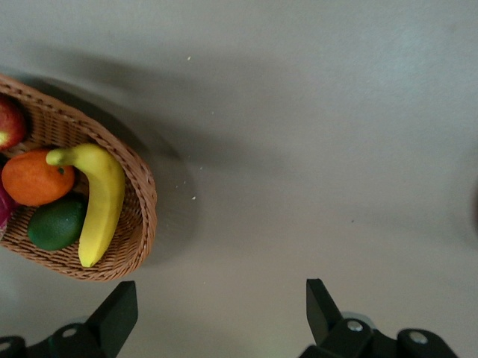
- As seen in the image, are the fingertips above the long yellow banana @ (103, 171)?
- no
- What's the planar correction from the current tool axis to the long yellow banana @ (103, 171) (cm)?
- left 14.4 centimeters; up 5.0 centimeters
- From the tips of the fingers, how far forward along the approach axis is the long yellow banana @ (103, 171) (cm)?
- 17.1 centimeters
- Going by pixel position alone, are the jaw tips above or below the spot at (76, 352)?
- above
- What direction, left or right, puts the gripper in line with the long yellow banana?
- left
